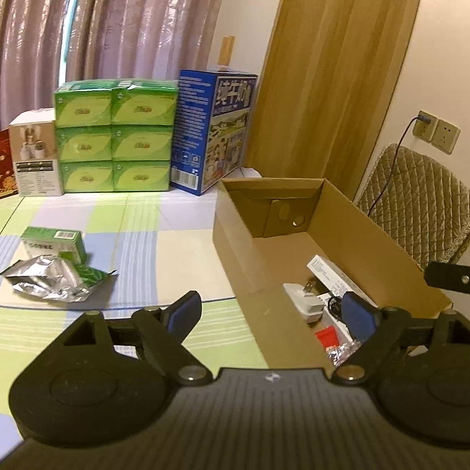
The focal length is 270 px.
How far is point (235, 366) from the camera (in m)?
0.31
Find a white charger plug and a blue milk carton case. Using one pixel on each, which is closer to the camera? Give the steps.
White charger plug: pixel (307, 299), depth ≈ 36.2 cm
Blue milk carton case: pixel (214, 129), depth ≈ 55.3 cm
Comparison: 36.2 < 55.3
Answer: white charger plug
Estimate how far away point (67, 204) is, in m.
0.47
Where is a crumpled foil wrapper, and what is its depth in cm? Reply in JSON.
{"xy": [58, 278], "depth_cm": 29.2}
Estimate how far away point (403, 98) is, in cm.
80.6
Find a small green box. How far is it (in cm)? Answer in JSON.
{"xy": [55, 243], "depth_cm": 32.1}
